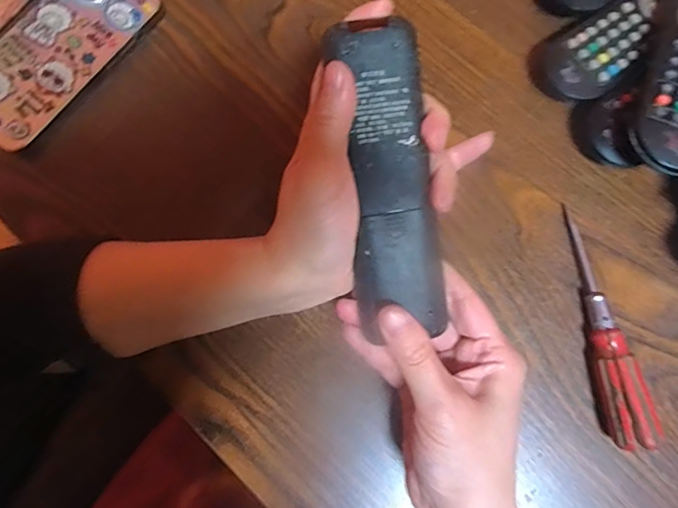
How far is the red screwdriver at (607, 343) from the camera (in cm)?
28.1
